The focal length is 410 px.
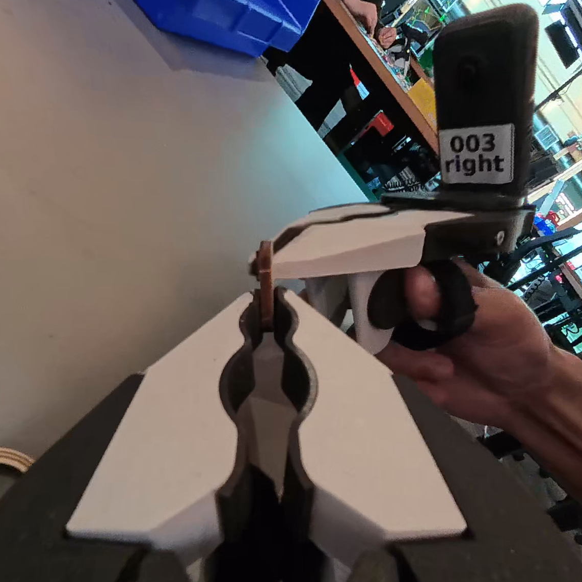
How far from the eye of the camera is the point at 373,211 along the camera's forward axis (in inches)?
7.88

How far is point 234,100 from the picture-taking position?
1.148ft

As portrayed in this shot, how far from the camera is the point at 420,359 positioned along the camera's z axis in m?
0.215

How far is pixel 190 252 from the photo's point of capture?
19.0 centimetres

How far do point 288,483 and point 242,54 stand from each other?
0.467 m

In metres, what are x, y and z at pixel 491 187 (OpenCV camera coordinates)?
(0.108, -0.054, 0.238)

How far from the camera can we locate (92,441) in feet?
0.243

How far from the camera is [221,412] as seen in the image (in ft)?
0.270

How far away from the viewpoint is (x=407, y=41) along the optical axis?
6.378 ft

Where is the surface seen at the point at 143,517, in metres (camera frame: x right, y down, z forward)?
(-0.024, 0.036, 0.061)

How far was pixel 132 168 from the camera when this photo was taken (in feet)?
0.639

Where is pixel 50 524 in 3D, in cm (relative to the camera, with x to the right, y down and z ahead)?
(-3.8, 3.7, 5.9)

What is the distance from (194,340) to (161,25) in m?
0.296

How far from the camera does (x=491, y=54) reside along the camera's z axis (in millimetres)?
209
